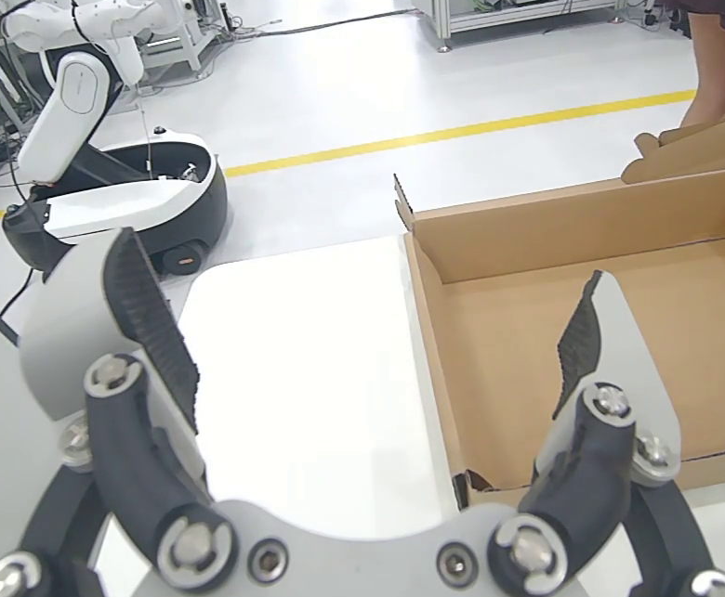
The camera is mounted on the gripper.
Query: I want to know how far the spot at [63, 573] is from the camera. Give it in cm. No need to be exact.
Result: 7 centimetres.
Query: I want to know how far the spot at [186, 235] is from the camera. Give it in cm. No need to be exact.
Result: 152 centimetres.
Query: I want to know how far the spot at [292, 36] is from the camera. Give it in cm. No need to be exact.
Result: 338 centimetres.
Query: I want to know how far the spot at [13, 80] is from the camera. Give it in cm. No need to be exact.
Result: 266 centimetres.
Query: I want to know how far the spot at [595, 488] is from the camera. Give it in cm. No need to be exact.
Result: 7 centimetres.
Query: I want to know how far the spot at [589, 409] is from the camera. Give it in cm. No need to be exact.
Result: 8 centimetres.
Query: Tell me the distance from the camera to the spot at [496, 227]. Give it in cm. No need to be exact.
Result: 39 centimetres.
